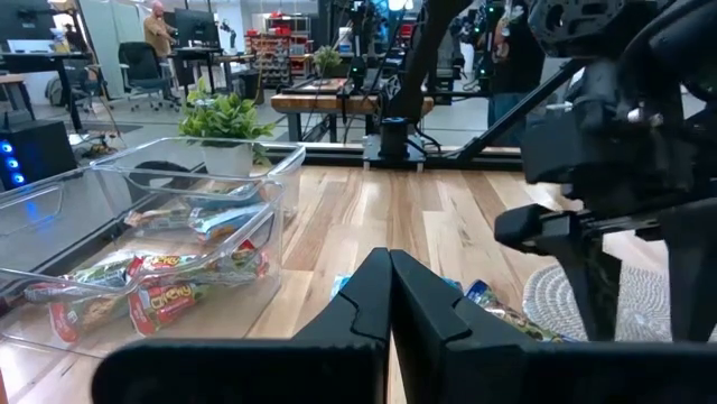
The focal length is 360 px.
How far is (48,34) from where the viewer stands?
11.567ft

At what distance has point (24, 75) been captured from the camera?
3345 mm

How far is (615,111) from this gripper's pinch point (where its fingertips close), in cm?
16.5

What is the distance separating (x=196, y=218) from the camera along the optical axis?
19.13 inches

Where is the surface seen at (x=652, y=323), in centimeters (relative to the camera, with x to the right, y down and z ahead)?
(26.5, 10.8, 32.7)

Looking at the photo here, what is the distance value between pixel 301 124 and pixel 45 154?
228.2 cm

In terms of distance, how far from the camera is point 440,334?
0.060 metres

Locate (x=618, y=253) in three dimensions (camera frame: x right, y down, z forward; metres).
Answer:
(0.320, 0.059, 0.446)

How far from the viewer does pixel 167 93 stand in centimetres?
449.2

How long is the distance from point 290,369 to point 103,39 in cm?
533.7

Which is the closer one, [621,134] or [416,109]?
[621,134]

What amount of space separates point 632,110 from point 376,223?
35.5 centimetres

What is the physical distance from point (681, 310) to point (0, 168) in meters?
3.612

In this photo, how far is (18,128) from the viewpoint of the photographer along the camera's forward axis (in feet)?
8.755

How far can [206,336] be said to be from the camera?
0.319 metres

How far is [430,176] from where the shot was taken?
2.315 ft

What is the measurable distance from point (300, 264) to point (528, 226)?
0.845ft

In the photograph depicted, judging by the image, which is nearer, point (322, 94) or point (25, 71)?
point (322, 94)

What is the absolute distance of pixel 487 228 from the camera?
1.663 feet

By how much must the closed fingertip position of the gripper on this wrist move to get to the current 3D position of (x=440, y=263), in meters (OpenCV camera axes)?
(0.083, 0.048, 0.316)

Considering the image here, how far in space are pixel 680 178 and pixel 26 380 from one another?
0.462 metres

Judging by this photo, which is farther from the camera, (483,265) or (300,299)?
(483,265)

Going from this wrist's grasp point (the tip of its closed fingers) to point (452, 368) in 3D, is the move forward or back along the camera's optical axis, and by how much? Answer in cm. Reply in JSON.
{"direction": "back", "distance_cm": 5.3}

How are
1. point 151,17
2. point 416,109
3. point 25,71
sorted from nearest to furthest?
point 416,109
point 25,71
point 151,17

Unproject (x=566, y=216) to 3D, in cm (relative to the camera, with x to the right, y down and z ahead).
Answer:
(13.9, 0.7, 24.5)

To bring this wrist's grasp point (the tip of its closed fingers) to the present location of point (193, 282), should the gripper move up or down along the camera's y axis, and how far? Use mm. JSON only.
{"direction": "down", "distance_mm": 52}

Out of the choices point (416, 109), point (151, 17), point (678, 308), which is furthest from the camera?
point (151, 17)
